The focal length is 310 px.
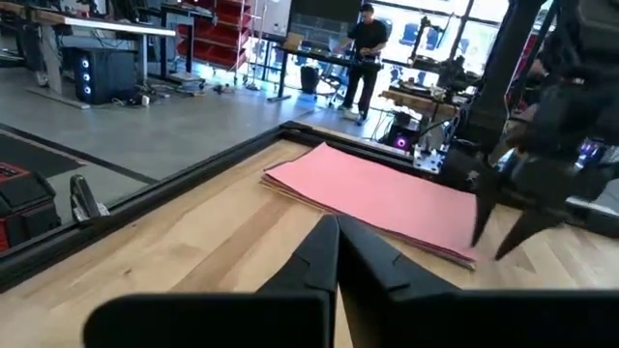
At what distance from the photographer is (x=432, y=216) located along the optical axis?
475 mm

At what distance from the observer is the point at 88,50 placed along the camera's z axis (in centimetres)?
283.4

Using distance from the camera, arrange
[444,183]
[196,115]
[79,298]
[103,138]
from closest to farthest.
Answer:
[79,298]
[444,183]
[103,138]
[196,115]

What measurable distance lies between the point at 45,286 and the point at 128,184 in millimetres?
1809

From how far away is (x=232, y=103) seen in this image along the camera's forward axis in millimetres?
3968

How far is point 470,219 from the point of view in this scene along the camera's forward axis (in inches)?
19.28

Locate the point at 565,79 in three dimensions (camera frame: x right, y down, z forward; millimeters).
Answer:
(265, -101, 324)

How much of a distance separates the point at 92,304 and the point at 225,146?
249.7cm

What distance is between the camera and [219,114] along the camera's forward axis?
3461 mm

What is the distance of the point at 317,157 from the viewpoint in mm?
590

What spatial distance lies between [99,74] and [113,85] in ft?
0.559

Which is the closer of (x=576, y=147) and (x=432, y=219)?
(x=576, y=147)

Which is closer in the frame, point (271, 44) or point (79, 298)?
point (79, 298)

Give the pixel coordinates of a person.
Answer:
(366, 43)

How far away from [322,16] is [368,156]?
4217 millimetres

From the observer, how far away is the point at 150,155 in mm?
2229

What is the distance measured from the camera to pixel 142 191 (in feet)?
1.146

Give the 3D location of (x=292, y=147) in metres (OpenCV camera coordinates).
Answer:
(-0.039, -0.059, 0.637)
